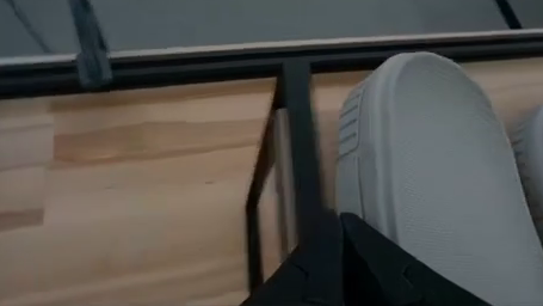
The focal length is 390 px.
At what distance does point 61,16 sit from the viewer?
4.820 feet

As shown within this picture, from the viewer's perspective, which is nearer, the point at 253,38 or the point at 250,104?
the point at 250,104

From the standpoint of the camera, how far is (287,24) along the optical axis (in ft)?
5.191

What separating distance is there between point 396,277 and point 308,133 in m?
0.107

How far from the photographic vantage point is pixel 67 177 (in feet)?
0.998

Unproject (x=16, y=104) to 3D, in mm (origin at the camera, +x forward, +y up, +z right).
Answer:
(326, 38, -204)

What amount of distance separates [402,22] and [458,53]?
141.0cm

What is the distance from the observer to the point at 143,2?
5.072 feet

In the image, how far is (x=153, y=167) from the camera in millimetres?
314

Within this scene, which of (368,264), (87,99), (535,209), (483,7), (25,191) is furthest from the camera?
(483,7)

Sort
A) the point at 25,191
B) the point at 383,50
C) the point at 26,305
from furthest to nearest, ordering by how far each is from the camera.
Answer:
the point at 383,50 → the point at 25,191 → the point at 26,305

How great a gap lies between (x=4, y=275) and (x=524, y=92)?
488mm

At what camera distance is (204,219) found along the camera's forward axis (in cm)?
30.0

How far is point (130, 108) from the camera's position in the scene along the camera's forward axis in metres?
0.336

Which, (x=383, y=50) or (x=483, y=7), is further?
(x=483, y=7)

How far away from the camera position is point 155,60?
0.343 m

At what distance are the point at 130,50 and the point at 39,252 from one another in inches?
6.90

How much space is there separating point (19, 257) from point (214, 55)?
0.700 ft

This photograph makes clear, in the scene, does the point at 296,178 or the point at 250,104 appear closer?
the point at 296,178

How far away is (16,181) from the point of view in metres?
0.299

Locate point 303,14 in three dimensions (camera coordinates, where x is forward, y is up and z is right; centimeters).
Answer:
(161.4, 57.1, 13.7)

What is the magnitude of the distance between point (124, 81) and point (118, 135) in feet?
0.156

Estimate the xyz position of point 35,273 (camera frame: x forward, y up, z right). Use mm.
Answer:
(272, -82, -160)
